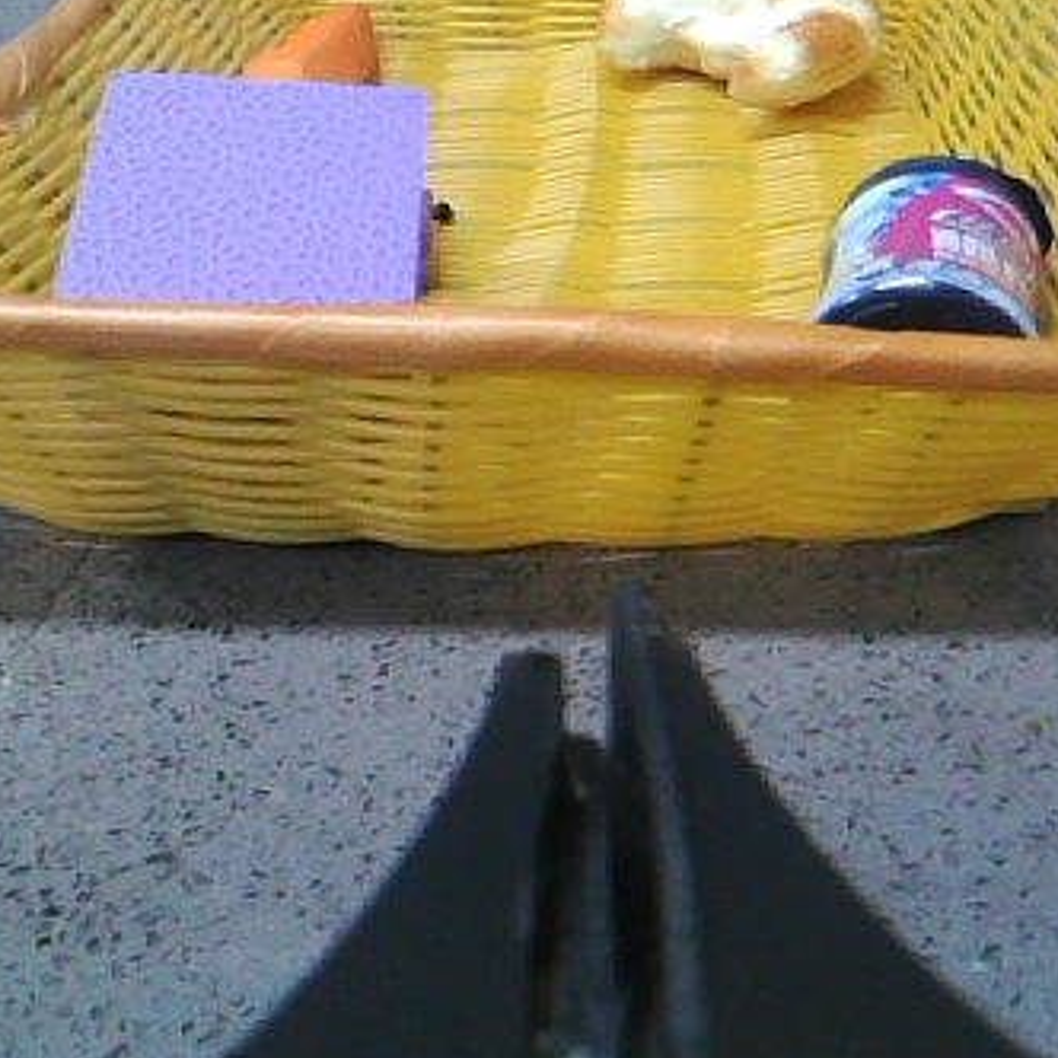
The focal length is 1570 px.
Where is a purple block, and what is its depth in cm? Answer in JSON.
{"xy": [231, 189], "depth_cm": 28.1}
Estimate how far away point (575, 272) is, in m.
0.419
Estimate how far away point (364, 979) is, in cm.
7.3
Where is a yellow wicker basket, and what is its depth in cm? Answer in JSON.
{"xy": [613, 374], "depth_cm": 24.9}
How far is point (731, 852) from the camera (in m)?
0.083
